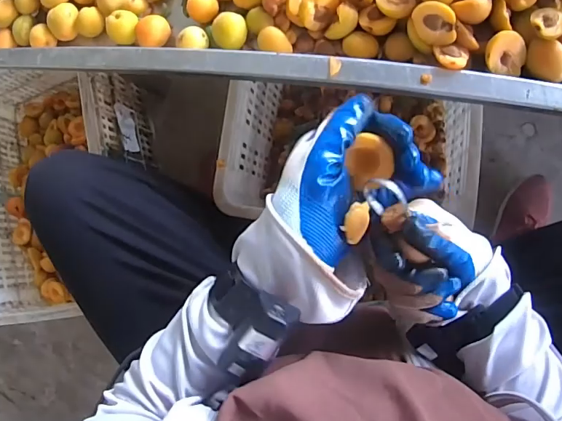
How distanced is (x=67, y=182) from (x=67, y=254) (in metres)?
0.078

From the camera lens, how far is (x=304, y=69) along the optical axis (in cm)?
41.8

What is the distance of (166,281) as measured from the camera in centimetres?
44.1

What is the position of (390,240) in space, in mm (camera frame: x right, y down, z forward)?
(83, 24, 330)

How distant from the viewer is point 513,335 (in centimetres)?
35.2

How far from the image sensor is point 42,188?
42.2 cm

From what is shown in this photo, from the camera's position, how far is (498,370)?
0.355 metres

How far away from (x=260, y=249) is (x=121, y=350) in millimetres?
246

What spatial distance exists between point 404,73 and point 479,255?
7.12 inches

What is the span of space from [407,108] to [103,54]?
1.758 ft

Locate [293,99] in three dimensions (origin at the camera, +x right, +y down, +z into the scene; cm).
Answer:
(2.6, -21.9, 86.4)

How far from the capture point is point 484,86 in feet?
1.240

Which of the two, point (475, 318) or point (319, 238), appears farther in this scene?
point (475, 318)

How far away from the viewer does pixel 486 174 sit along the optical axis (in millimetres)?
806

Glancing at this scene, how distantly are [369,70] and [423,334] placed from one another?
261 millimetres

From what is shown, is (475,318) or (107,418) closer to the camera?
(107,418)

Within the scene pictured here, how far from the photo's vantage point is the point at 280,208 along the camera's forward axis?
322 mm

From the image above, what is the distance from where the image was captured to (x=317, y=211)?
12.80 inches

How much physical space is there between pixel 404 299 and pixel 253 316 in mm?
131

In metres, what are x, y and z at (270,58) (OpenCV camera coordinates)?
(-0.008, -0.150, 0.424)
